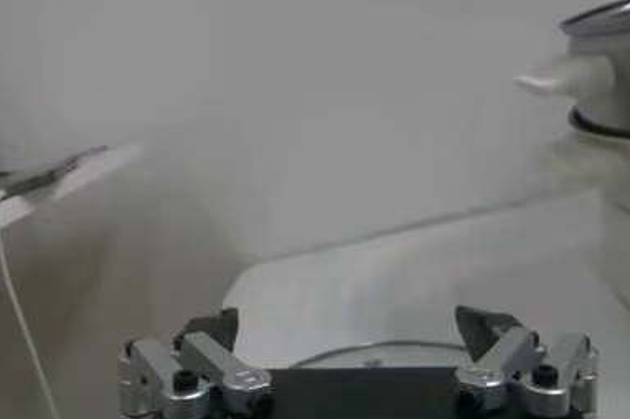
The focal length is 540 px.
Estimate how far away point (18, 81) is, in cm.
73.4
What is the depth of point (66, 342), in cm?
83.7
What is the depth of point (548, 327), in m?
0.421
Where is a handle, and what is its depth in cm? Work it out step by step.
Pixel: (573, 76)
Opposite edges: (518, 77), (614, 77)
Span in pixels = 614 − 518 = 96 px
Physical span ≈ 6.3 cm
Distance from the camera = focal length × physical span / span in pixels = 540 × 6.3 / 96 = 35.4 cm
